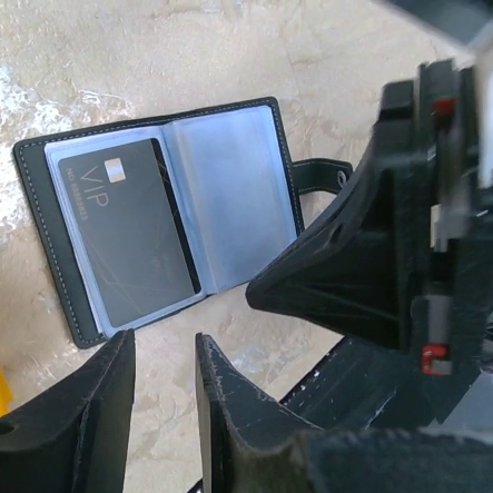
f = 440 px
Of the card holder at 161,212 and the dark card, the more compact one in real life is the dark card.
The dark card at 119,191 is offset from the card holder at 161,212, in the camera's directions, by 20 millimetres to the left, 8 millimetres up and 11 millimetres back.
